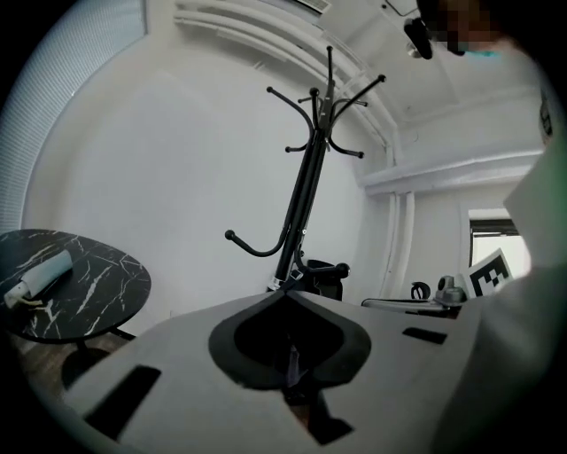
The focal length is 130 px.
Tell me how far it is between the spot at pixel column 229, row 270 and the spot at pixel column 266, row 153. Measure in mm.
875 mm
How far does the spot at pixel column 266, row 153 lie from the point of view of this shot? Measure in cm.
92.8 cm
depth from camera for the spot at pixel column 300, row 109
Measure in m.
0.318 m
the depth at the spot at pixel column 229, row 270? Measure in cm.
81.7 cm
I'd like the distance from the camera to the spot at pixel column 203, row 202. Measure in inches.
29.7 in
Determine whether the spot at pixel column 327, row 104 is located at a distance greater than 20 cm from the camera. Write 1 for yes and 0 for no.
1
